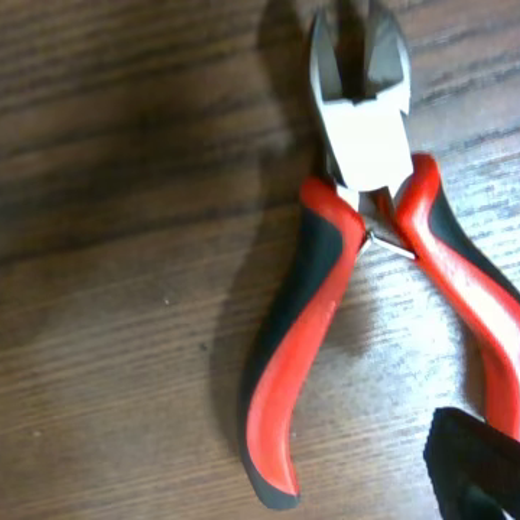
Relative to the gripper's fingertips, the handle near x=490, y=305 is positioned 0.058 m right, 0.024 m up and 0.009 m forward.
